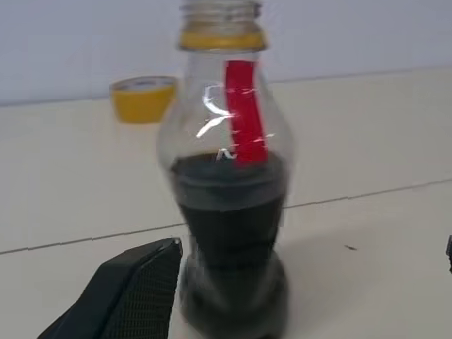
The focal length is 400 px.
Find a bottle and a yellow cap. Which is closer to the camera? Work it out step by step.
Bottle: at (225, 140), depth ≈ 14.1 cm
Yellow cap: at (140, 100), depth ≈ 46.7 cm
Comparison: 14.1 < 46.7
Closer to the camera: bottle
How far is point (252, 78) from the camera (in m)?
0.143
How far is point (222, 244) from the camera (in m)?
0.155
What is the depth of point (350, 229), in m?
0.276
